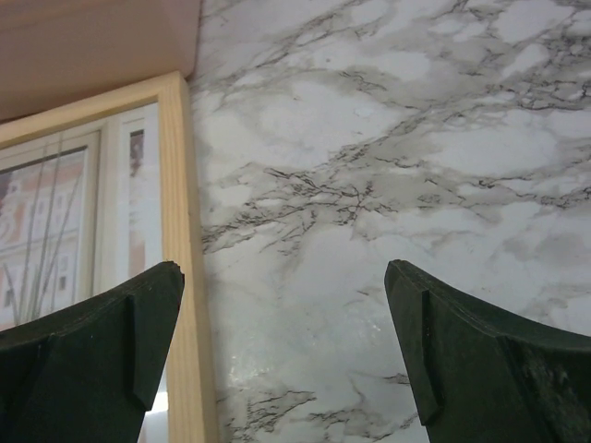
Q1. How far into the scene is the spot at [338, 49], counting from the camera?
A) 30.5 cm
B) 7.5 cm
C) 61.6 cm
D) 15.1 cm
A1. A

Q2. How far into the scene is the spot at [417, 339], counting from the camera?
A) 25.1 cm
B) 11.4 cm
A2. B

Q3. How far into the scene is the spot at [349, 44], counting from the camera?
A) 30.5 cm
B) 55.5 cm
A3. A

Q4. How far into the scene is the spot at [146, 177], counting from the camera?
A) 11.9 cm
B) 27.3 cm
C) 18.0 cm
D) 41.3 cm
A4. B

Q5. How far into the scene is the spot at [54, 319], counting from the camera?
A) 8.8 cm
B) 5.1 cm
C) 15.3 cm
A5. A

Q6. How far into the scene is the spot at [537, 187], counting from the camera?
A) 22.5 cm
B) 34.7 cm
A6. A

Q7. Compute the depth of the spot at [266, 211] in camera coordinates.
A) 41.8 cm
B) 25.3 cm
A7. B

Q8. Work out how far the spot at [349, 44] is from the spot at [338, 49].
A8. 1.0 cm

